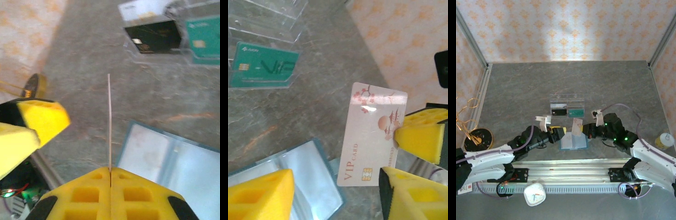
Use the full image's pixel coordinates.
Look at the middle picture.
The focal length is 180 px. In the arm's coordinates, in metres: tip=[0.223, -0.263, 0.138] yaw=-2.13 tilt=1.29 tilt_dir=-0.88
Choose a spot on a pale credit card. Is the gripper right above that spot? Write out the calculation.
Pale credit card: at (373, 132)
Spot straight below the gripper: (235, 211)
Gap right in the picture: about 0.046 m
Gap up in the picture: about 0.050 m
Picture right, in the arm's axes = (cos(yaw), sin(yaw)) = (cos(-2.13), sin(-2.13)) = (-0.531, -0.848)
Picture up, in the arm's axes = (-sin(yaw), cos(yaw)) = (0.848, -0.531)
Move = gap right * picture right + gap up * picture up = 0.046 * (-0.531, -0.848) + 0.050 * (0.848, -0.531) = (0.018, -0.066) m
New position = tip + move = (0.223, -0.263) + (0.018, -0.066) = (0.241, -0.329) m
Distance to move = sqrt(0.018^2 + (-0.066)^2) = 0.068 m
Lined up (within 0.02 m)? 0.068 >= 0.02, so no
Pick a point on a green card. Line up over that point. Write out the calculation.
Green card: at (263, 66)
Spot straight below the gripper: (235, 211)
Gap right in the picture: about -0.034 m, ignoring height (the point only appears right of the landing spot because of the viewpoint)
Gap up in the picture: about 0.152 m
Picture right, in the arm's axes = (cos(yaw), sin(yaw)) = (cos(-2.13), sin(-2.13)) = (-0.531, -0.848)
Picture up, in the arm's axes = (-sin(yaw), cos(yaw)) = (0.848, -0.531)
Move = gap right * picture right + gap up * picture up = -0.034 * (-0.531, -0.848) + 0.152 * (0.848, -0.531) = (0.147, -0.052) m
New position = tip + move = (0.223, -0.263) + (0.147, -0.052) = (0.370, -0.315) m
Distance to move = sqrt(0.147^2 + (-0.052)^2) = 0.156 m
Lined up already (within 0.02 m)? 0.156 >= 0.02, so no
